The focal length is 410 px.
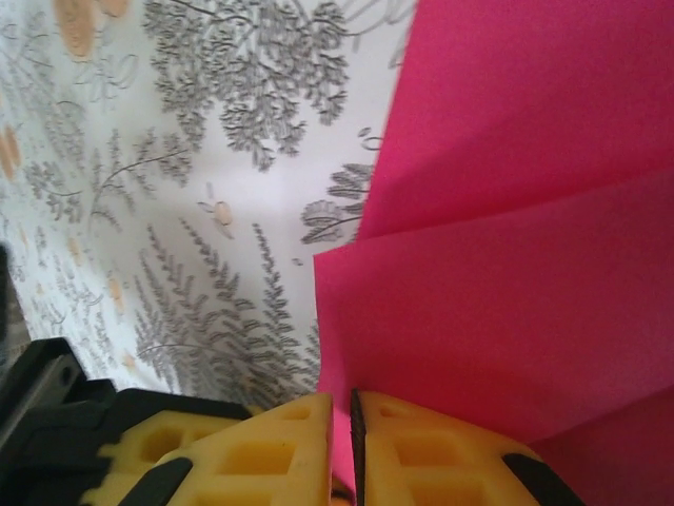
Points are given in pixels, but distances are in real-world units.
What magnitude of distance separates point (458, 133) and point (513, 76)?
0.037ft

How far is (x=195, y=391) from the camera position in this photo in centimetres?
17.7

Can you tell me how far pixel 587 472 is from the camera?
0.216 ft

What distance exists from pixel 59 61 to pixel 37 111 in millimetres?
59

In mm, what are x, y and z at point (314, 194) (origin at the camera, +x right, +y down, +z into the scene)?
(-6, -14, 97)

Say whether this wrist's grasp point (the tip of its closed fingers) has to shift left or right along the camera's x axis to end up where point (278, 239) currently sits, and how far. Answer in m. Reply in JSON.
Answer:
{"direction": "left", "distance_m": 0.018}

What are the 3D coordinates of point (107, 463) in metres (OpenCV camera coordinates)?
(-0.057, 0.052, 0.100)

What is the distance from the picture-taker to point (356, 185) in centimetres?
8.8

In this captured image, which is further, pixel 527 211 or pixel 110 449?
pixel 110 449

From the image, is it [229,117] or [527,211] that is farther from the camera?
[229,117]

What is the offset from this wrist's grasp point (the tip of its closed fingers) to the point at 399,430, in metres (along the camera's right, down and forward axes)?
(0.009, -0.005, -0.023)

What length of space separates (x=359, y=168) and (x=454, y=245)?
2.8 centimetres

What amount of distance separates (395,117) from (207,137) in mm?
67

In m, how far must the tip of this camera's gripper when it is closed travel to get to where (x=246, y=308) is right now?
0.051

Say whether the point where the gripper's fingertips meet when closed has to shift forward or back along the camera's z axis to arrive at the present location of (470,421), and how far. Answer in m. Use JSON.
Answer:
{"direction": "back", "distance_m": 0.018}

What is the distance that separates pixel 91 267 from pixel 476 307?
0.233 m

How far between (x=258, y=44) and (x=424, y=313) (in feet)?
0.238

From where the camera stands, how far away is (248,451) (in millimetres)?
69

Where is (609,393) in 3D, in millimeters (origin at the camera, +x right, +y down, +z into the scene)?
(40, 21, 60)

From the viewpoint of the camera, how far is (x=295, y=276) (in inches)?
4.33

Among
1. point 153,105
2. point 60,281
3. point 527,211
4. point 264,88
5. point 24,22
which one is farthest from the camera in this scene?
point 60,281

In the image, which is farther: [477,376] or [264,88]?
[264,88]

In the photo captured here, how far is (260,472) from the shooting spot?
0.231 ft

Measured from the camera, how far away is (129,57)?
5.52 inches

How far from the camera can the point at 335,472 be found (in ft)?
0.356

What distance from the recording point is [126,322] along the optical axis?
0.215 m

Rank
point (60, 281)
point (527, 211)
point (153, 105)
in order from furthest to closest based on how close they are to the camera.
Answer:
point (60, 281) > point (153, 105) > point (527, 211)
